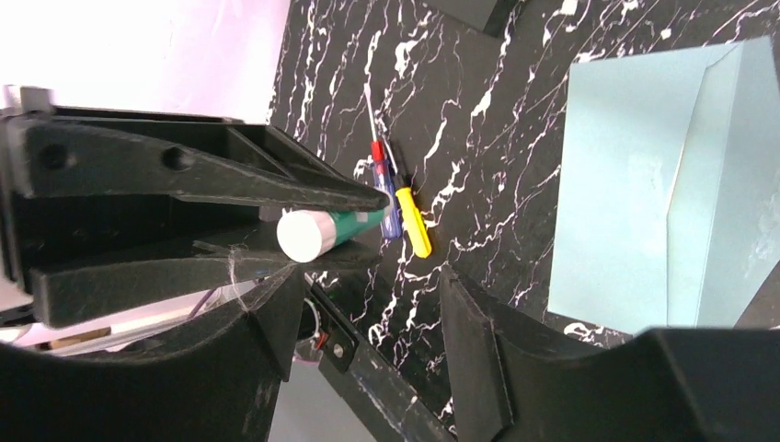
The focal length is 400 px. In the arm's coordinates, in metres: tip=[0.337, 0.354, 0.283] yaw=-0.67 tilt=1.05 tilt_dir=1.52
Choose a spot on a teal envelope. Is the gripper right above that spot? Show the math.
Teal envelope: at (667, 249)
Going straight down, the gripper lands at: (598, 225)
Offset right in the image ~ 0.050 m
Offset up in the image ~ -0.015 m
Image right, in the arm's axes = (cos(yaw), sin(yaw)) = (cos(-0.67), sin(-0.67)) = (0.784, -0.621)
Image up, in the arm's axes = (-sin(yaw), cos(yaw)) = (0.621, 0.784)
Move = offset right * image right + offset up * image up = 0.050 * (0.784, -0.621) + (-0.015) * (0.621, 0.784) = (0.030, -0.043) m
New position = tip + move = (0.337, 0.354) + (0.030, -0.043) = (0.367, 0.311) m
Distance to move = sqrt(0.030**2 + (-0.043)**2) = 0.052 m
Lined up (within 0.02 m)? 0.052 >= 0.02, so no
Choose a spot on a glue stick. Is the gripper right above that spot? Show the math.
Glue stick: at (313, 230)
Going straight down, the gripper lands at: (598, 225)
Offset right in the image ~ -0.016 m
Offset up in the image ~ 0.015 m
Image right, in the arm's axes = (cos(yaw), sin(yaw)) = (cos(-0.67), sin(-0.67)) = (0.784, -0.621)
Image up, in the arm's axes = (-sin(yaw), cos(yaw)) = (0.621, 0.784)
Move = offset right * image right + offset up * image up = -0.016 * (0.784, -0.621) + 0.015 * (0.621, 0.784) = (-0.003, 0.022) m
New position = tip + move = (0.337, 0.354) + (-0.003, 0.022) = (0.334, 0.376) m
Distance to move = sqrt((-0.003)**2 + 0.022**2) = 0.022 m
Lined up (within 0.02 m)? 0.022 >= 0.02, so no
